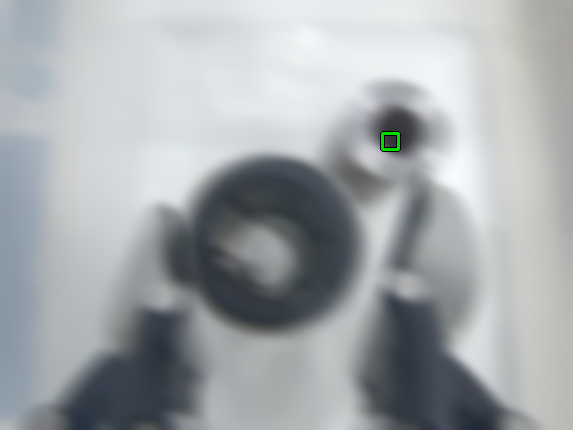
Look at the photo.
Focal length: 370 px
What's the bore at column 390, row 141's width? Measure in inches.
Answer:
0.7
